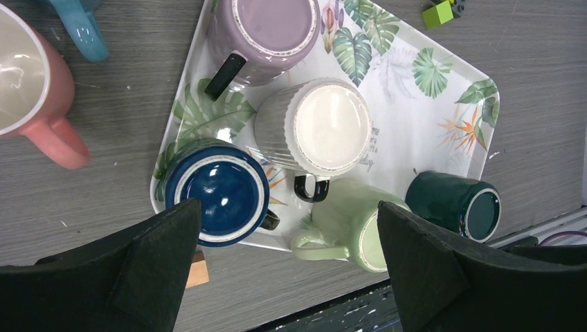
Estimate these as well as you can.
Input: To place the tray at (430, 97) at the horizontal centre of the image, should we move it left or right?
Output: left
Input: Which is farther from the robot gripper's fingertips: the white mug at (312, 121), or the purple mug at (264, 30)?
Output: purple mug
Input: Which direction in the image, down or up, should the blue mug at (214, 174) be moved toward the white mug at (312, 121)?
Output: up
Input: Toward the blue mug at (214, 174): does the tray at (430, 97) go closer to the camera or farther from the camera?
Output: closer
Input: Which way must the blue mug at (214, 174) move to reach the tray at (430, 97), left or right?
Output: right
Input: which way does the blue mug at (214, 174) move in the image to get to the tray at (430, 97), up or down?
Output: up
